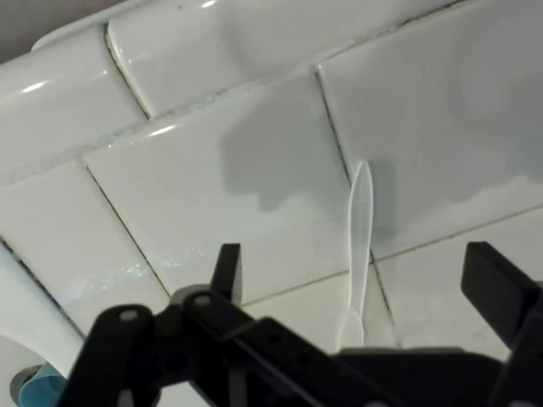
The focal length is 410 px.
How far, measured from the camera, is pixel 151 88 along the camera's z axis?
6.83 inches

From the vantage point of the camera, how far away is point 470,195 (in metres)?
0.21

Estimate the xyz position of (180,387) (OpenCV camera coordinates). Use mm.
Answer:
(-57, 116, 262)

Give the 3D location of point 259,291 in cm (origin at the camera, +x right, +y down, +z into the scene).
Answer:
(-0.6, 4.9, 23.0)

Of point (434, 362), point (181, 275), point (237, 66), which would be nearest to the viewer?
point (434, 362)

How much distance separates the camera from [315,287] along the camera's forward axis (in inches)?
9.12

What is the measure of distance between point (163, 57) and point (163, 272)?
10.9cm

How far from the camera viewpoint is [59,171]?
18.9cm

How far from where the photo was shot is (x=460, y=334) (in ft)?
0.84

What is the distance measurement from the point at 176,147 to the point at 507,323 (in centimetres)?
14.5

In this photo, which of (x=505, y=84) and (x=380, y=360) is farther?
(x=505, y=84)

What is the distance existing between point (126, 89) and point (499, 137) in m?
0.17

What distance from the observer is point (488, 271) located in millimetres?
140

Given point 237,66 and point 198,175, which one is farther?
point 198,175

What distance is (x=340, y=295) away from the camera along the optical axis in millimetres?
236

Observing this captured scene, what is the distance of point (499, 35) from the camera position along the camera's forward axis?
0.573 ft

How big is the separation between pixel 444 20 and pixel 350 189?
0.08 m

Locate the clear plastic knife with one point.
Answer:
[360, 237]
